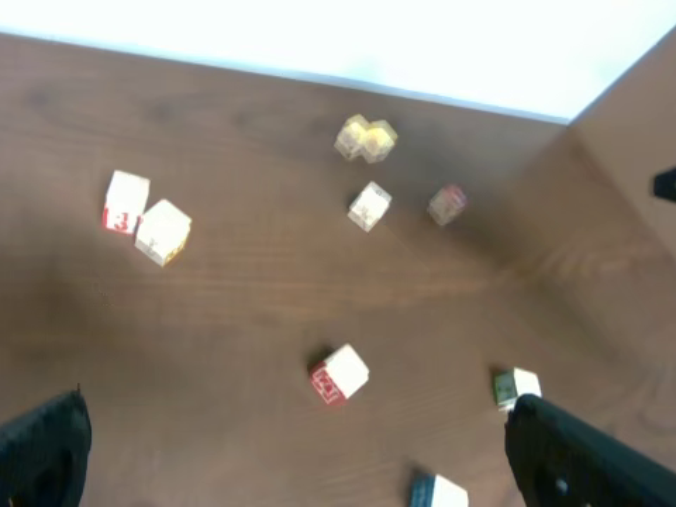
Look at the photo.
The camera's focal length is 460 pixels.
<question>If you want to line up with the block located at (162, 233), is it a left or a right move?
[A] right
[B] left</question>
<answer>[B] left</answer>
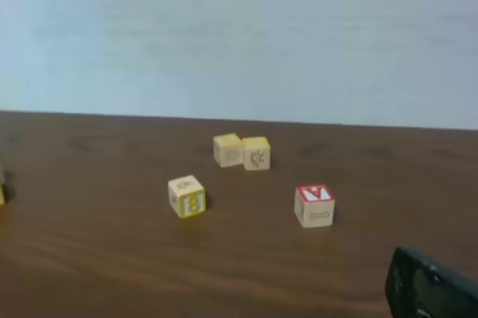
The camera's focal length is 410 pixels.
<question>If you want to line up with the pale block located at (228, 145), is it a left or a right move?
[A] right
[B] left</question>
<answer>[A] right</answer>
